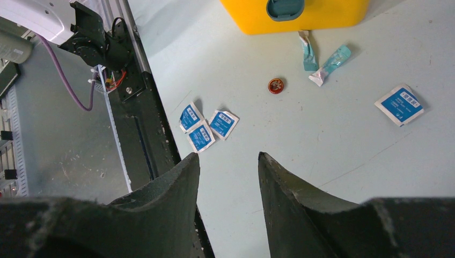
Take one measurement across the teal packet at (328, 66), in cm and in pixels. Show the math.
Real size: about 6.8 cm
Edges: (314, 81), (347, 48)
Apparent size = sqrt((347 - 314)^2 + (81 - 48)^2) = 47 px
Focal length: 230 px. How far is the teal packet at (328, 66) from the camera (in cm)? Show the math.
Depth = focal length * real size / apparent size = 230 * 6.8 / 47 = 33.3 cm
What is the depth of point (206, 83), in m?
0.45
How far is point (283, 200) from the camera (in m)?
0.08
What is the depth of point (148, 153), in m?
0.48
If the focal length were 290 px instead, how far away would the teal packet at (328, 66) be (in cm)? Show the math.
Depth = focal length * real size / apparent size = 290 * 6.8 / 47 = 42.0 cm
